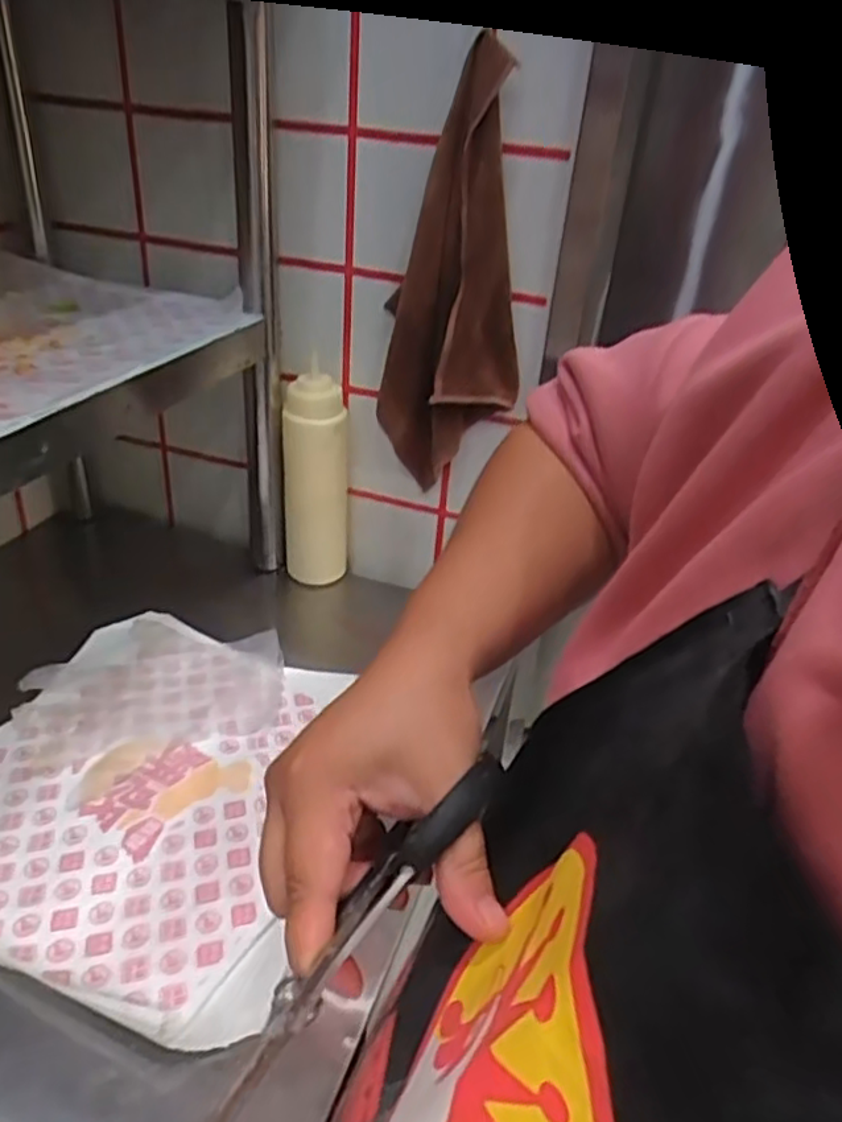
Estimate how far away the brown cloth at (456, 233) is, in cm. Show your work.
Endpoints: (492, 31), (423, 491)
True size ≈ 42.0 cm
Size in pixels = sqrt((492 - 423)^2 + (491 - 31)^2) = 465 px
Focal length ≈ 770 px
Distance = focal length * true size / size in pixels = 770 * 42.0 / 465 = 69.5 cm
